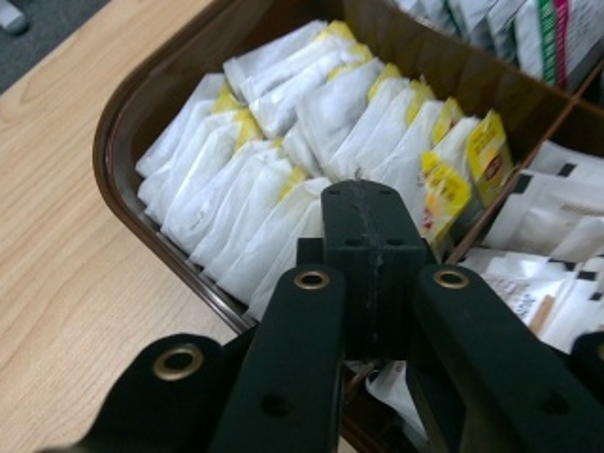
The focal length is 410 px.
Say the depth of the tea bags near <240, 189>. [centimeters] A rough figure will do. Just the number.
16
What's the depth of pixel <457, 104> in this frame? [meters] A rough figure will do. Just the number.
0.17
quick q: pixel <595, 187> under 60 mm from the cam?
nope
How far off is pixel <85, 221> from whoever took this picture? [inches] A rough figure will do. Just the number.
8
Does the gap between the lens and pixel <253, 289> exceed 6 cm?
yep
